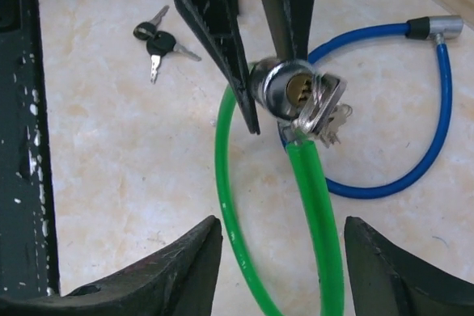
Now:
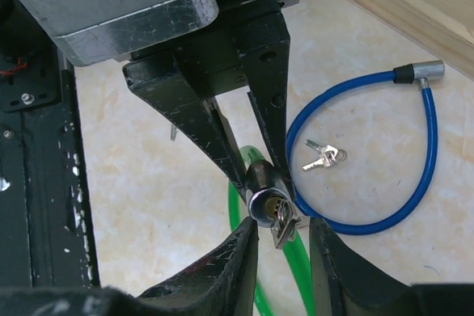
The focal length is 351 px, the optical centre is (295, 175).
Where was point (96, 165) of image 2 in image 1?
[59, 104]
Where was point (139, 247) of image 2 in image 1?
[107, 201]
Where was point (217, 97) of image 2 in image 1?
hidden
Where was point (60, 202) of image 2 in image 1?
[12, 144]
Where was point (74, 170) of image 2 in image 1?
[32, 108]
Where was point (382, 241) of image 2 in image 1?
[387, 207]
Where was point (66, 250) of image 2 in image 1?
[17, 200]
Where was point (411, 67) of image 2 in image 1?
[427, 20]
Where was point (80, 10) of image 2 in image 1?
out of view
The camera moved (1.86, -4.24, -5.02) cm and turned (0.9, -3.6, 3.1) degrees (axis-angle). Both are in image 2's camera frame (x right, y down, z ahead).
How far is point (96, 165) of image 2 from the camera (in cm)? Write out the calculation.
Match in image 1: (59, 104)
Lens distortion: small
Without the rotation = (59, 104) rotated by (-0.9, 3.6, -3.1) degrees = (87, 124)
Disparity in y = 124 - 165 = -41 px
Pixels from centre = 124 - 175 = -51 px
Depth = (focal length * move down - pixels from centre * move ahead) / disparity = (351 * (-4.24) - (-51) * (-5.02)) / (-41) = (-1488.24 - 256.02) / (-41) = -1744.26 / (-41) = 42.5 cm
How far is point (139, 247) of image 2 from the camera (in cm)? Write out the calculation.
Match in image 1: (107, 201)
Lens distortion: small
Without the rotation = (107, 201) rotated by (-0.9, 3.6, -3.1) degrees = (136, 215)
Disparity in y = 215 - 247 = -32 px
Pixels from centre = 215 - 175 = 40 px
Depth = (focal length * move down - pixels from centre * move ahead) / disparity = (351 * (-4.24) - 40 * (-5.02)) / (-32) = (-1488.24 - (-200.8)) / (-32) = -1287.44 / (-32) = 40.2 cm
